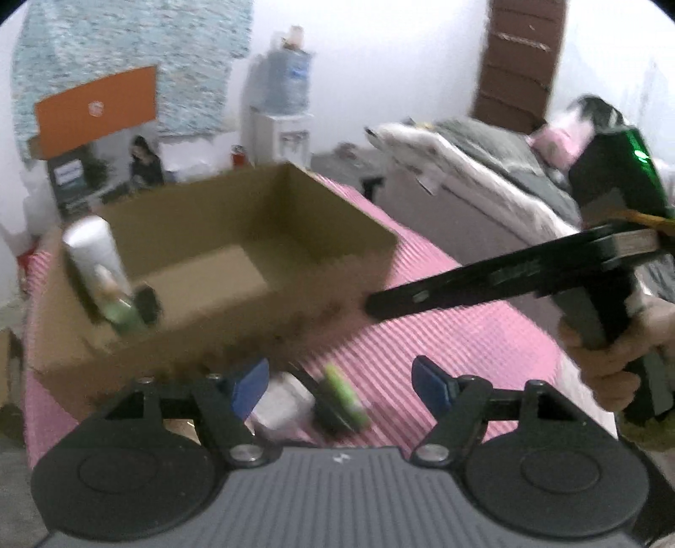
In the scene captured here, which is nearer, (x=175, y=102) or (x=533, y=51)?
(x=175, y=102)

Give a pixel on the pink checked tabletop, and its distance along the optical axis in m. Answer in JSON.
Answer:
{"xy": [464, 337], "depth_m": 0.341}

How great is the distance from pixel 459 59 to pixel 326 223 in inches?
109.38

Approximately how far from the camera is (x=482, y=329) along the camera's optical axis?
35.5 cm

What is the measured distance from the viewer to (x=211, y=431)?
2.59 inches

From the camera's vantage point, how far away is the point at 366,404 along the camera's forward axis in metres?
0.267

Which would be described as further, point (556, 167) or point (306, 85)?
point (306, 85)

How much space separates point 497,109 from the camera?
2.339 m

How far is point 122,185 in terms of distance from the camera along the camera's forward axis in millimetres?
883

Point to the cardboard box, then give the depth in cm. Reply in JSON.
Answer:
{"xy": [236, 270], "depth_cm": 37.9}

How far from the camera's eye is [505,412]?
0.271 feet

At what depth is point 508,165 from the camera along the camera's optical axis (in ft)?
2.393

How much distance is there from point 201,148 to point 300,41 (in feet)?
2.663

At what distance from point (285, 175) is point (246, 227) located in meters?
0.088

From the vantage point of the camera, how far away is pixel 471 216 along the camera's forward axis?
0.657m

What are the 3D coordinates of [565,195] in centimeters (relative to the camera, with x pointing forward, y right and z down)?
(71.3, 65.2, -26.0)

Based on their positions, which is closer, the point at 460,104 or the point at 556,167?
the point at 556,167

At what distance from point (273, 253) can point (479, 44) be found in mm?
3065

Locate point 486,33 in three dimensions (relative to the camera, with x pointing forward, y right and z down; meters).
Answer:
(2.006, 1.378, -2.363)
